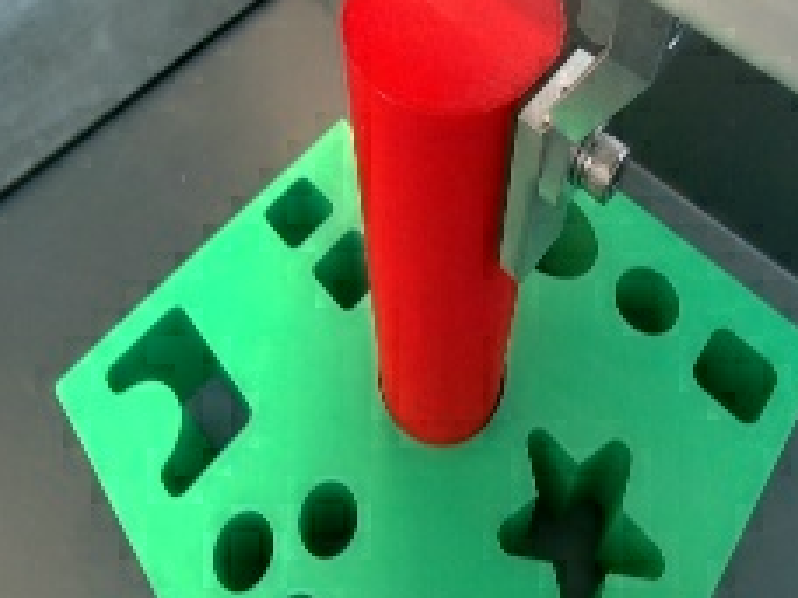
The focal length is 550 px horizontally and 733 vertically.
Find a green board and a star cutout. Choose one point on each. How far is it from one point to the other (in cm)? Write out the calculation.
Green board: at (309, 557), depth ≈ 19.6 cm
Star cutout: at (579, 522), depth ≈ 24.0 cm
Gap in the image plane ≈ 11.0 cm
Depth gap = 24.0 - 19.6 = 4.4 cm
Total distance = √(gap in the image plane² + depth gap²) = √(11.0² + 4.4²) = 11.8 cm
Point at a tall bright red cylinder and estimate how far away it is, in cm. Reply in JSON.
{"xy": [442, 33], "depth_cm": 11.9}
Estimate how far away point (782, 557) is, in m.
0.230
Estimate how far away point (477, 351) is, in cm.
16.5
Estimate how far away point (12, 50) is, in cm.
36.0
